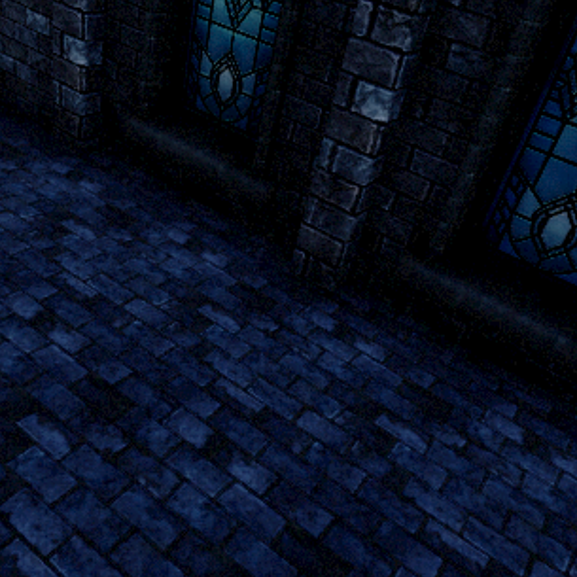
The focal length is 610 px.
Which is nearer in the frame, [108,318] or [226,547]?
[226,547]

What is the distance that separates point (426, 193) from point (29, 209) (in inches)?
128

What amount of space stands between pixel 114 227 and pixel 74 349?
1.51 meters

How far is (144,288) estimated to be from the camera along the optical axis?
4508mm

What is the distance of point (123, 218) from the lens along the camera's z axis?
5231 mm

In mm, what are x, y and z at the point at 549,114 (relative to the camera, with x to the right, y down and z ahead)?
(1730, -1164, 4001)

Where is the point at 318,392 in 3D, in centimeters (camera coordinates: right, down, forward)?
(19, 68, 402)

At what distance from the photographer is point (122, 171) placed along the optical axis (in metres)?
5.92

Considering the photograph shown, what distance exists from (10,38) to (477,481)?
590 cm

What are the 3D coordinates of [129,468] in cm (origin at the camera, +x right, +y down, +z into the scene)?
(-85, 95, 325)

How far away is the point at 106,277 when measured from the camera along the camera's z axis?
452 centimetres

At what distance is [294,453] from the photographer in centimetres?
357

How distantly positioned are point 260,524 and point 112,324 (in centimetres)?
173

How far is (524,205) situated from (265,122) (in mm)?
2079

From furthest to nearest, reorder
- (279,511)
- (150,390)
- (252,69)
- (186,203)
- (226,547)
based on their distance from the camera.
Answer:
(186,203)
(252,69)
(150,390)
(279,511)
(226,547)

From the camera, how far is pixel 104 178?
572 cm

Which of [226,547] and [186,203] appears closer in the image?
[226,547]

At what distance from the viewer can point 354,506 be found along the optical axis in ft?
11.1

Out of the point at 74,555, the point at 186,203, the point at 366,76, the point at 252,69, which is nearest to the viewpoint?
the point at 74,555

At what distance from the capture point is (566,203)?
417 cm

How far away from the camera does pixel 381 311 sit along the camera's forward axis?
4.93 meters

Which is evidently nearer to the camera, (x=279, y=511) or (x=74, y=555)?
(x=74, y=555)

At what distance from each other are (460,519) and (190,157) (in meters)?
3.62
